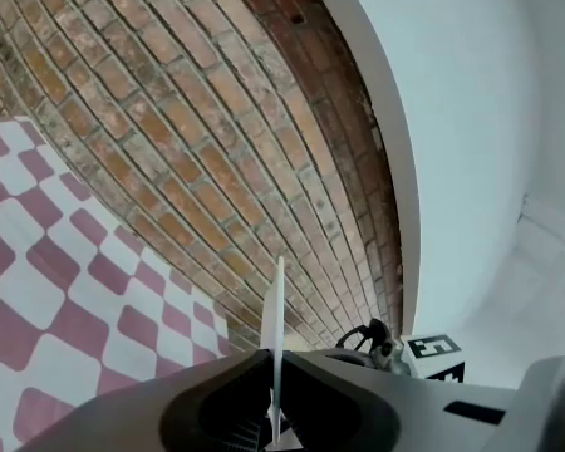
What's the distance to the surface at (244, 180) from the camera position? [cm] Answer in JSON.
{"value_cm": 45.7}
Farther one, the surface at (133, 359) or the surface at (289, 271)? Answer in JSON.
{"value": "surface at (289, 271)"}
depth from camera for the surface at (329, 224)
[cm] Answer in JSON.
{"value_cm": 58.7}
